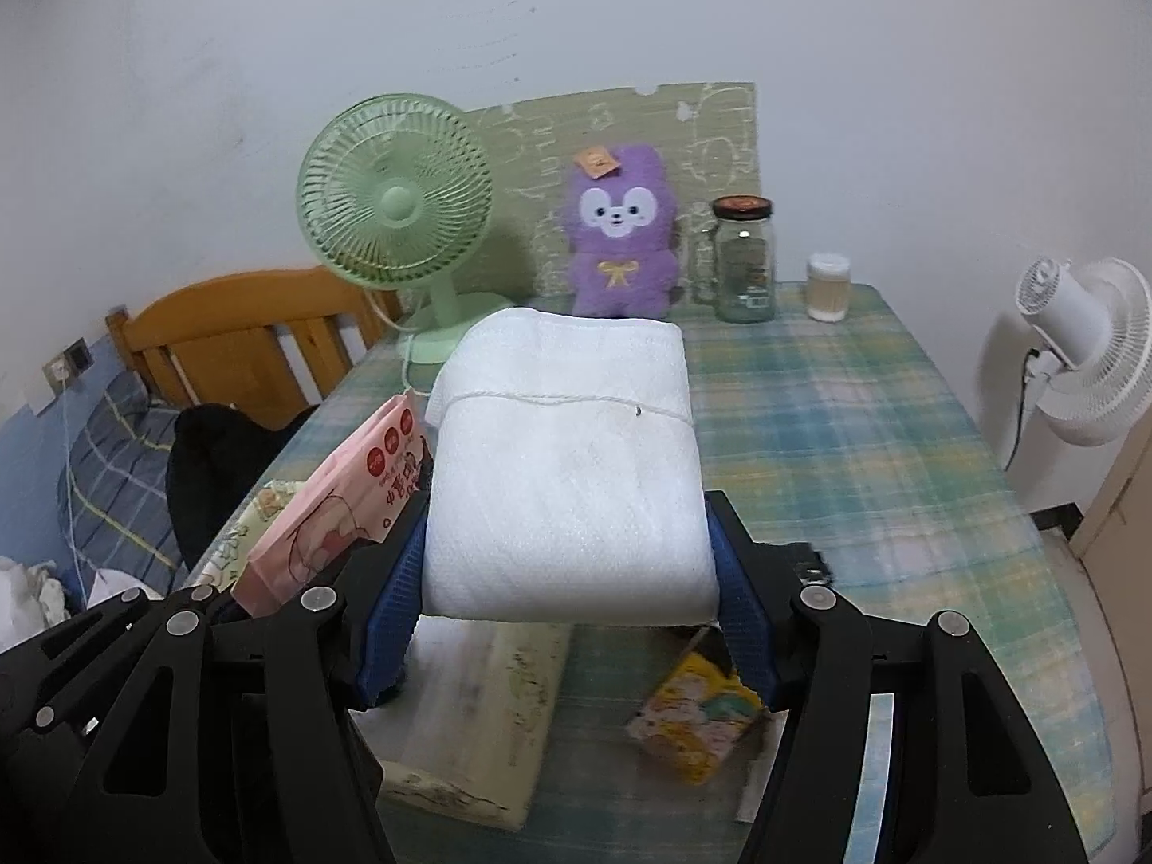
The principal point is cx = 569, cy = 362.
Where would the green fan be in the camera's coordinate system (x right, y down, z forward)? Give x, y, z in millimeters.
(-169, -169, 440)
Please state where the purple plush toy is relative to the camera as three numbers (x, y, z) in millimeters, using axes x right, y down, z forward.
(63, -152, 549)
